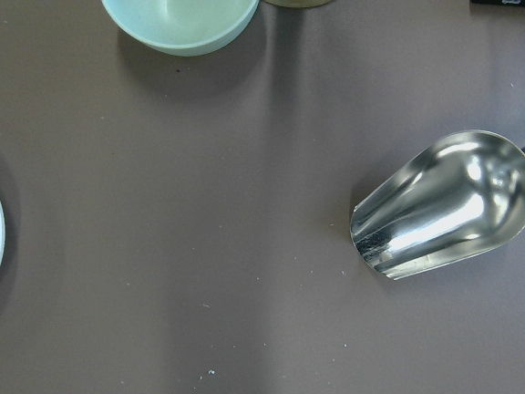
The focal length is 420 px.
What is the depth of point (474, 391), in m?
0.36
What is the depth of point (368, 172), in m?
0.37
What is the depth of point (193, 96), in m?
0.38
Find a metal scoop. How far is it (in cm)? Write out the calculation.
Pixel: (447, 214)
Endpoints: (453, 134), (490, 250)
Size in pixels = sqrt((490 - 453)^2 + (250 - 134)^2) = 122 px
Real size ≈ 9.7 cm
Depth = focal length * real size / size in pixels = 420 * 9.7 / 122 = 33.4 cm
